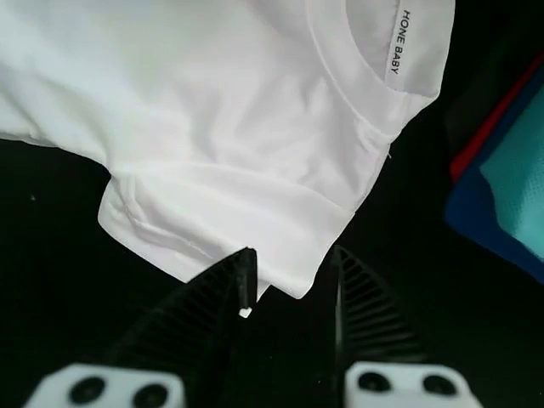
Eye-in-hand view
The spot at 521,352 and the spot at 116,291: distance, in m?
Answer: 0.282
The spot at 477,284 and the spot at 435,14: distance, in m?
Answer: 0.171
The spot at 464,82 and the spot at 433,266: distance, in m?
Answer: 0.115
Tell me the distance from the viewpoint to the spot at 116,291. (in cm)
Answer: 24.7
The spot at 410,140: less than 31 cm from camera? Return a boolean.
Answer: True
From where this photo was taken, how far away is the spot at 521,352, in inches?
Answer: 10.7
